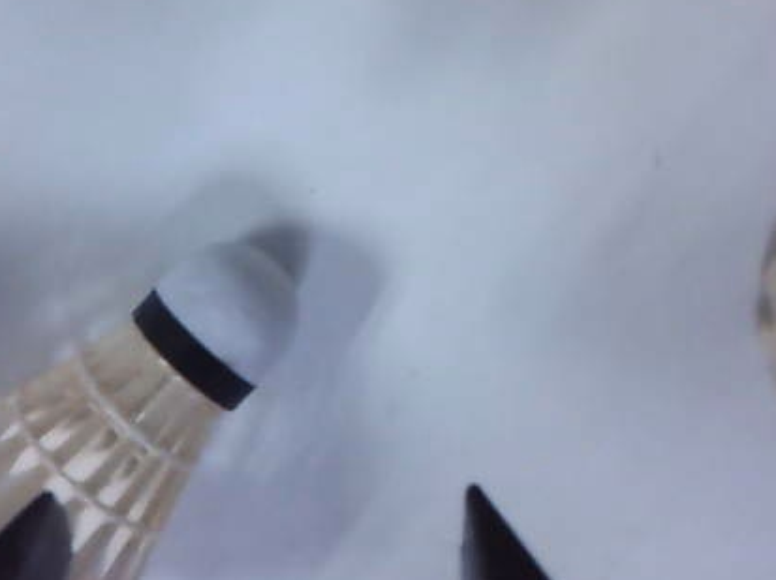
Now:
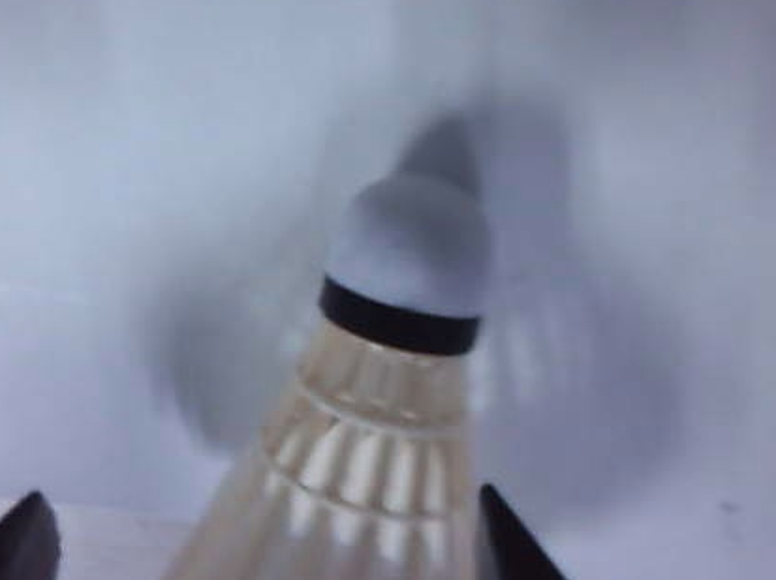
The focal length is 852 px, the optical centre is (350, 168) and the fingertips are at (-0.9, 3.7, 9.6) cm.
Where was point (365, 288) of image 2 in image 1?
[201, 333]
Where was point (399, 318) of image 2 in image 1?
[207, 363]
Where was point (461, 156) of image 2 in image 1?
[295, 256]
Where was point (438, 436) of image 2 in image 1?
[172, 464]
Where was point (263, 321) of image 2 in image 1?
[44, 322]
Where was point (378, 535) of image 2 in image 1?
[82, 514]
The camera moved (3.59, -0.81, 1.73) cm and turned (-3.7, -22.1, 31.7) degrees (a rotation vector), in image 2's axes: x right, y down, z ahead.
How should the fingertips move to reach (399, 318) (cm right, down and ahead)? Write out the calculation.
Match in image 1: (207, 363)
Lens distortion: small
Without the rotation = (207, 363) rotated by (3.7, 22.1, -31.7) degrees = (636, 269)
Parallax in x = 636 − 399 = 237 px
Pixels from centre = 636 − 350 = 286 px
Depth = (focal length × move right − pixels from centre × move ahead) / parallax = (852 × 3.59 − 286 × 1.73) / 237 = (3058.68 − 494.78) / 237 = 2563.9 / 237 = 10.8 cm
Right of the camera = (x − centre x) × depth / focal length = (399 − 350) × 10.8 / 852 = 0.6 cm
Down from the camera = (y − centre y) × depth / focal length = (318 − 168) × 10.8 / 852 = 1.9 cm
Offset = (right, down, depth) − fingertips = (0.6, 1.9, 10.8) − (-0.9, 3.7, 9.6) = (1.5, -1.8, 1.2) cm
Between the fingers? no
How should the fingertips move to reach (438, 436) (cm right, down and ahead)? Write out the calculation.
Match in image 1: (172, 464)
Lens distortion: small
Without the rotation = (172, 464) rotated by (3.7, 22.1, -31.7) degrees = (659, 373)
Parallax in x = 659 − 438 = 221 px
Pixels from centre = 659 − 350 = 309 px
Depth = (focal length × move right − pixels from centre × move ahead) / parallax = (852 × 3.59 − 309 × 1.73) / 221 = (3058.68 − 534.57) / 221 = 2524.11 / 221 = 11.4 cm
Right of the camera = (x − centre x) × depth / focal length = (438 − 350) × 11.4 / 852 = 1.2 cm
Down from the camera = (y − centre y) × depth / focal length = (436 − 168) × 11.4 / 852 = 3.6 cm
Offset = (right, down, depth) − fingertips = (1.2, 3.6, 11.4) − (-0.9, 3.7, 9.6) = (2.1, -0.1, 1.8) cm
Between the fingers? no
